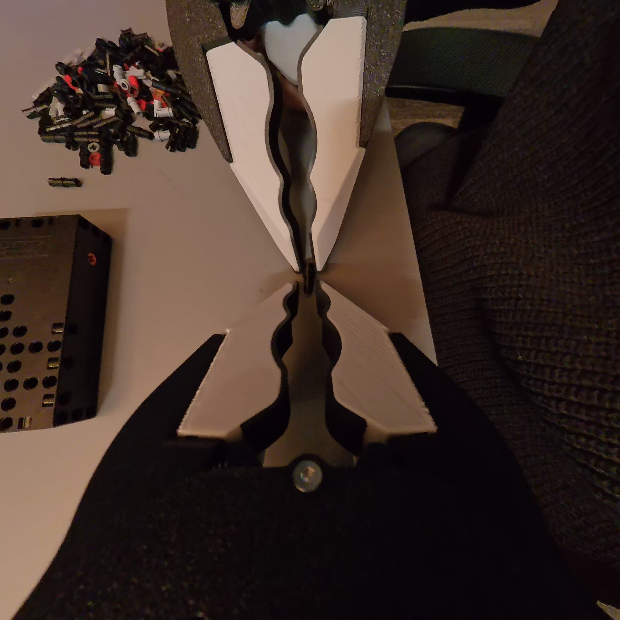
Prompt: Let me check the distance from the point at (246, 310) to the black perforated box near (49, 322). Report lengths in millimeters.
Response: 91 mm

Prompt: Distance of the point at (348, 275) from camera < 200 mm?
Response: yes

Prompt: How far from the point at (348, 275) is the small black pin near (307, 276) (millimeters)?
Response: 26 mm

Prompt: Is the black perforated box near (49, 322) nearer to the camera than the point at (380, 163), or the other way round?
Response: the black perforated box near (49, 322)

